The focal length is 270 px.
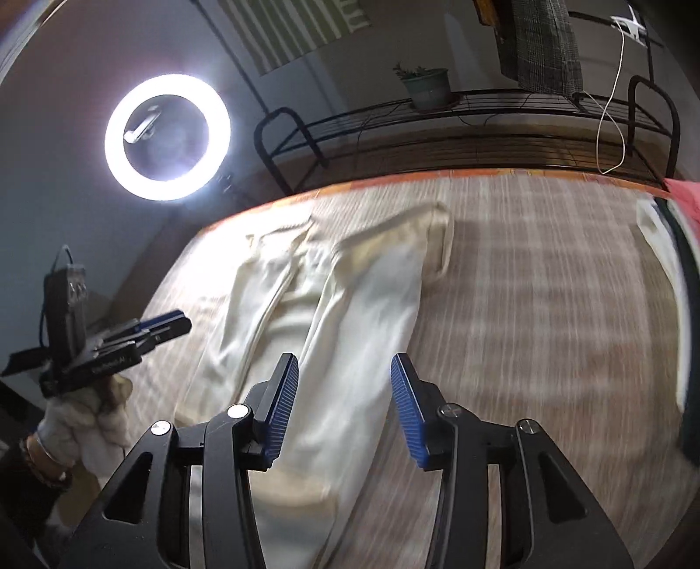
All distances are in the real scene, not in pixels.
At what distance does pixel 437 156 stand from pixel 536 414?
0.952 meters

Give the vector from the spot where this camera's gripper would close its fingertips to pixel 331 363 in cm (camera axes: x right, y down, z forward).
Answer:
(-1.1, 1.6, 6.3)

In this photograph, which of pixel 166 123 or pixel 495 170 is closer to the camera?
pixel 495 170

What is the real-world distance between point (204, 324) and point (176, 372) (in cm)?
7.2

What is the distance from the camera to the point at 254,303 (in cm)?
26.9

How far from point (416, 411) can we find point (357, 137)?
1.327 meters

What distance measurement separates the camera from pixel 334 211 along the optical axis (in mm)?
316

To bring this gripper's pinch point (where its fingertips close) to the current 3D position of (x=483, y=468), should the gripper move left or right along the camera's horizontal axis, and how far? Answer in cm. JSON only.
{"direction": "right", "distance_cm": 3.3}

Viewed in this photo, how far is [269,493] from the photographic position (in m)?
0.144

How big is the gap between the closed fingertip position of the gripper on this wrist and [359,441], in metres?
0.059

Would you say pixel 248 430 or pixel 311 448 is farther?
pixel 311 448

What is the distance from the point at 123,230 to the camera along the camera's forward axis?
1.690m

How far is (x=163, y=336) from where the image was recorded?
206 millimetres

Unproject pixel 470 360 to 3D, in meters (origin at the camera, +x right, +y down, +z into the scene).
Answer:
(0.079, 0.042, 0.151)

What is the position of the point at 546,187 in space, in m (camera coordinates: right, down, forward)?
(0.203, -0.105, 0.201)

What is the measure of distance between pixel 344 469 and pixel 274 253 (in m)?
0.243

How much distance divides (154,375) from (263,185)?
1308mm

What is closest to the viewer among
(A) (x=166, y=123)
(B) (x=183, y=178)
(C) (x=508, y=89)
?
(A) (x=166, y=123)

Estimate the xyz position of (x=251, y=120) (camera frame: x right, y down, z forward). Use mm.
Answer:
(-535, -988, 1256)

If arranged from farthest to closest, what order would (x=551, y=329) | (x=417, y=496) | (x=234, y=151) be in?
(x=234, y=151), (x=551, y=329), (x=417, y=496)

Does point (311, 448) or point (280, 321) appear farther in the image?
point (280, 321)

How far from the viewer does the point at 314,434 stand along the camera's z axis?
162 mm

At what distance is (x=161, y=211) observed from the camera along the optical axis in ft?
6.495

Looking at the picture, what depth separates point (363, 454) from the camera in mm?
142

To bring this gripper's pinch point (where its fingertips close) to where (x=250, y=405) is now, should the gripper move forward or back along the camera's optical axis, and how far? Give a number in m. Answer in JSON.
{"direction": "back", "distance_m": 0.049}

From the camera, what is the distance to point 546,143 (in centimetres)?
67.7

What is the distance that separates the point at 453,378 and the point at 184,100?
54.0 centimetres
